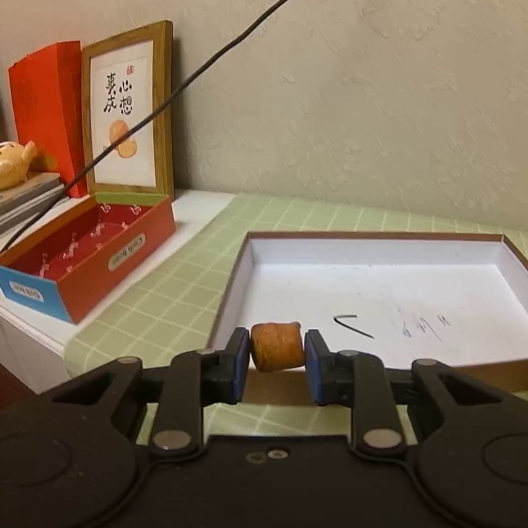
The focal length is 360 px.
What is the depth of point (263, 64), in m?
0.54
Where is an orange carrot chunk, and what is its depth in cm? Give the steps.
Pixel: (276, 346)
Opposite edges: (273, 322), (280, 371)
Span in pixels = √((280 - 273)² + (371 - 322)²) = 49 px
Real span ≈ 2.0 cm
Distance = focal length × real span / span in pixels = 360 × 2.0 / 49 = 14.7 cm
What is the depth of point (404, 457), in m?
0.06
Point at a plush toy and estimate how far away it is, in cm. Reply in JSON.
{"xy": [0, 165], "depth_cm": 59.7}
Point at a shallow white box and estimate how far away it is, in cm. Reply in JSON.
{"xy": [383, 278], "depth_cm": 40.3}
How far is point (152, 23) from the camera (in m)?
0.52
